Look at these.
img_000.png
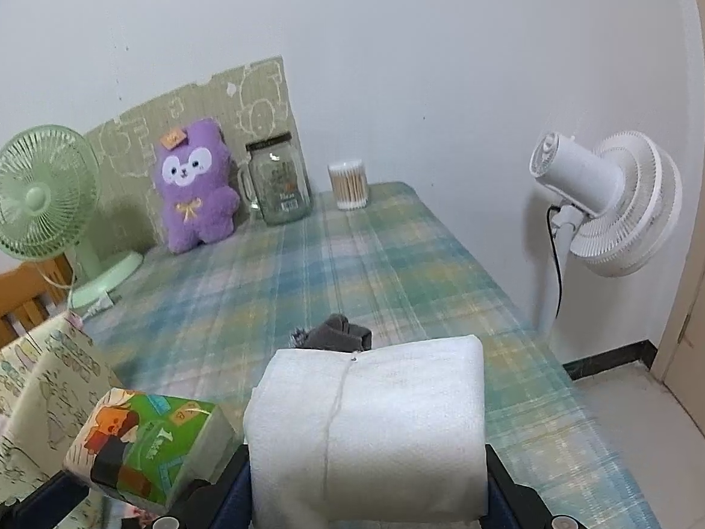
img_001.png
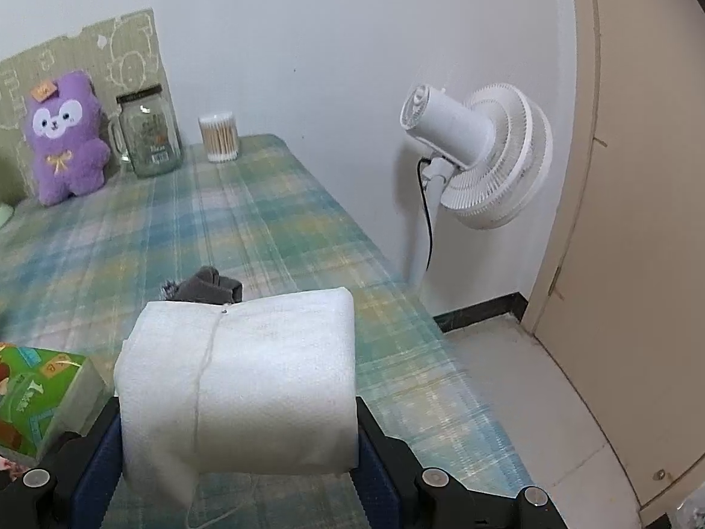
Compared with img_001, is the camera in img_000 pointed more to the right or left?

left

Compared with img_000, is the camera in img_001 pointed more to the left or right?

right

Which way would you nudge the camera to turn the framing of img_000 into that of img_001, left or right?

right

